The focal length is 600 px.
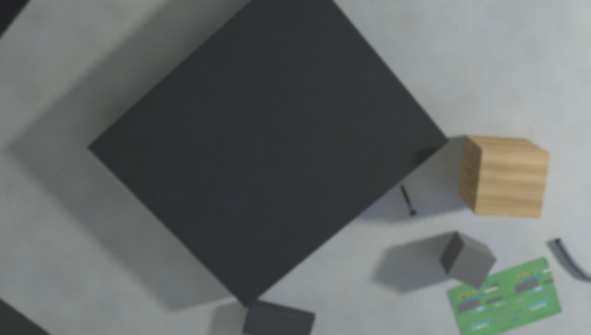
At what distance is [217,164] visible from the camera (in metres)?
0.443

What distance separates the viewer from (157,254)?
492 millimetres

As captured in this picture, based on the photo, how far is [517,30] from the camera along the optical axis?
440mm

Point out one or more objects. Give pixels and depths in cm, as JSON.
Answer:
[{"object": "cube", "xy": [503, 176], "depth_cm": 41.9}, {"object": "box", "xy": [270, 136], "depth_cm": 43.7}, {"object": "block", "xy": [279, 323], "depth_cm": 49.1}, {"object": "card", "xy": [506, 301], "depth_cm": 49.7}, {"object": "bolt", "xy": [407, 201], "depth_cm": 47.2}]

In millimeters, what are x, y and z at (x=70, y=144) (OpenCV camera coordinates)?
(-171, -18, 469)

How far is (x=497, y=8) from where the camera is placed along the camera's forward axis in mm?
436

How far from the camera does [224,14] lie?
44.1cm

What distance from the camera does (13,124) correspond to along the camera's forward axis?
0.466 meters

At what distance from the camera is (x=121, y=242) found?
490mm

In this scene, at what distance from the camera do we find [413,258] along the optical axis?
48.9 cm
